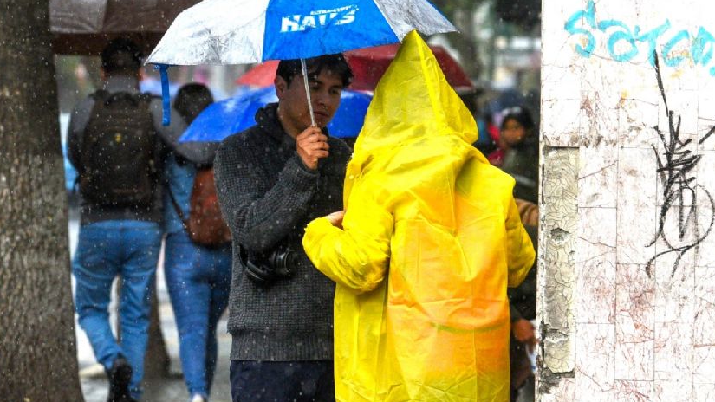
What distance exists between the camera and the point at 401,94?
847 centimetres

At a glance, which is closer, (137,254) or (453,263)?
(453,263)

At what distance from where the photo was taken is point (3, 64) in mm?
13572

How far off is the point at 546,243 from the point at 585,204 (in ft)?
0.63

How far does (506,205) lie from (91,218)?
7.66m

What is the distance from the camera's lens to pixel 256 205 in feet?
29.2

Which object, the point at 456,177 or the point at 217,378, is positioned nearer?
the point at 456,177

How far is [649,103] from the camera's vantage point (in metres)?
8.00

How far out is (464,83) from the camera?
18.8 m

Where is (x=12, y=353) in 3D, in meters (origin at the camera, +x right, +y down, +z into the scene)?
(-1.69, 0.74, 13.81)

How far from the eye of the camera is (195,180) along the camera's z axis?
15900mm

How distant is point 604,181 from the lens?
26.4 feet

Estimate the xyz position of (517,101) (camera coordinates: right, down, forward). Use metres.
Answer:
(1.74, -1.08, 30.65)

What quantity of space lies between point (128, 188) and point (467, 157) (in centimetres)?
751

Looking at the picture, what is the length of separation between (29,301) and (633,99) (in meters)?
6.37

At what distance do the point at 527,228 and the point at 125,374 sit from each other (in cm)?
345

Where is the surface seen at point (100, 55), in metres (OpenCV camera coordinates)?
(-1.58, -0.90, 17.41)

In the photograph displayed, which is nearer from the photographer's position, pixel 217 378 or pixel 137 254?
pixel 137 254

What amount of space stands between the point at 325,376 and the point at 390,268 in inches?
42.2

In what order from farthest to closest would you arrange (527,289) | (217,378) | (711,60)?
(217,378), (527,289), (711,60)

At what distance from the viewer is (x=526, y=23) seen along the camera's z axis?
105 ft

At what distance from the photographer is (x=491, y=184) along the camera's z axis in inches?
328

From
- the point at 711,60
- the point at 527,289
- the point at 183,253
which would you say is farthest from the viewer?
the point at 183,253
